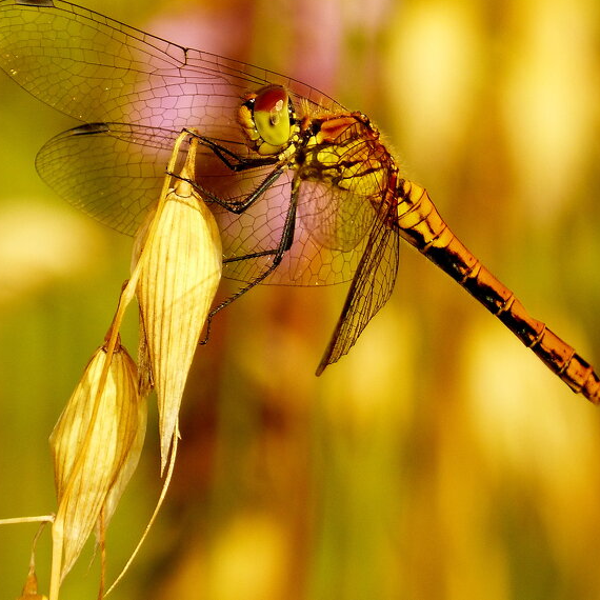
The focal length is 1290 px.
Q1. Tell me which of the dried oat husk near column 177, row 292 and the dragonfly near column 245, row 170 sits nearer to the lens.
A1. It's the dried oat husk.

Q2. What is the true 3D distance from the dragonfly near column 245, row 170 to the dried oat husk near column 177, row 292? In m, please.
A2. It comes to 0.024 meters.

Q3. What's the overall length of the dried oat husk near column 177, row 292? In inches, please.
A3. 0.8 inches or so.

